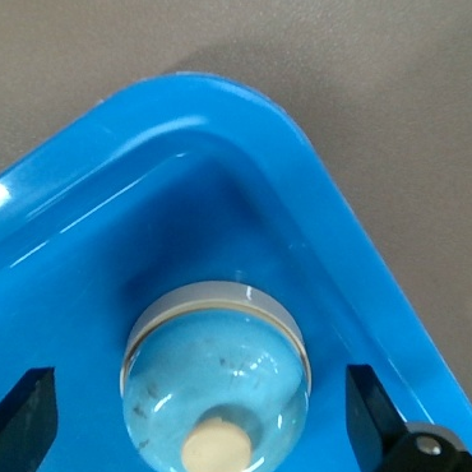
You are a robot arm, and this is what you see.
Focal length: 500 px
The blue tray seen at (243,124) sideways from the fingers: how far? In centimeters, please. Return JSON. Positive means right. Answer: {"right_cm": 1.3}
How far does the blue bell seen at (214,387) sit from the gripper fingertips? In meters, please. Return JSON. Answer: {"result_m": 0.027}
